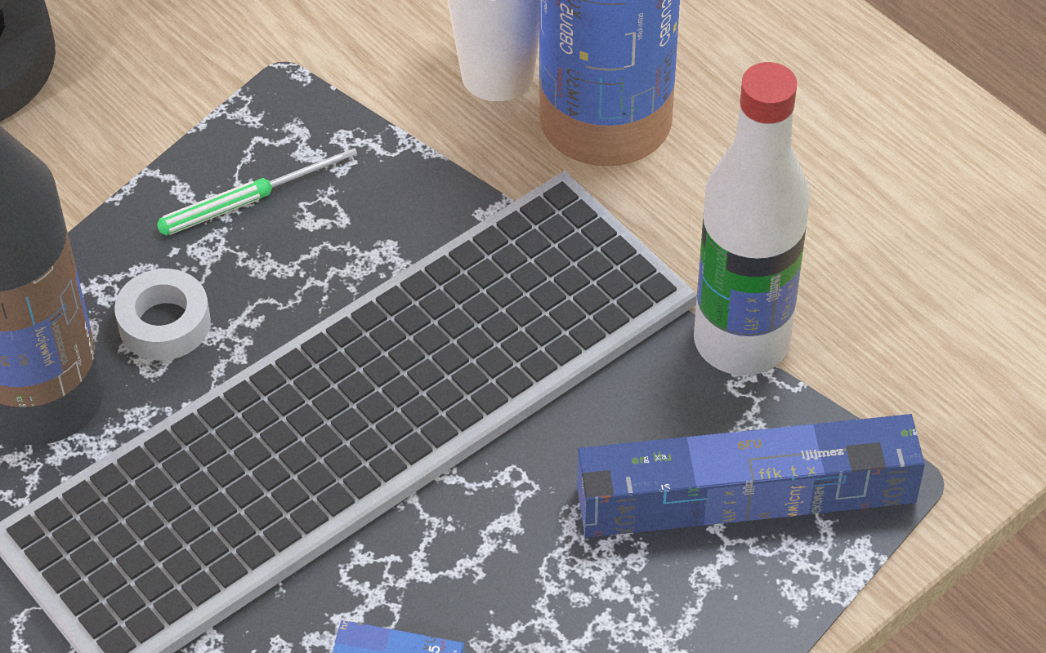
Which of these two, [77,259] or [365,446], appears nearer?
[365,446]

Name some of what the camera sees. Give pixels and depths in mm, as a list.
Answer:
- bottle (753, 233): 1417 mm
- screwdriver (234, 198): 1599 mm

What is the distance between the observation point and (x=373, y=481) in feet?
4.796

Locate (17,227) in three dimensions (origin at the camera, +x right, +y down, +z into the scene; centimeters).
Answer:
(-27.2, -5.4, 135.0)

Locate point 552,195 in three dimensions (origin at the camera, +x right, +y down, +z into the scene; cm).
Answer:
(1.9, -8.3, 159.1)

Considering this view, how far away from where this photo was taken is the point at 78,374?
4.826ft

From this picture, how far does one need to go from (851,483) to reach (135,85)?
1.853 feet

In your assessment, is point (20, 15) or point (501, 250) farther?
point (20, 15)

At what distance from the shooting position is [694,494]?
1.433m

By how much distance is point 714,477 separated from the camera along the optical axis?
1431 mm

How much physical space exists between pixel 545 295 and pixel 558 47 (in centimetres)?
15.6

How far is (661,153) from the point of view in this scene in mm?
1637

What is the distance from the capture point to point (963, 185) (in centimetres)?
161.9

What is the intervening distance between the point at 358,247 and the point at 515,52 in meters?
0.166

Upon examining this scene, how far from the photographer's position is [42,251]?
1.374 m

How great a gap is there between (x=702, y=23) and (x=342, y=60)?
24.6 cm

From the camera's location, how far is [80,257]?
1.585 metres

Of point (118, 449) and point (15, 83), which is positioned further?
point (15, 83)
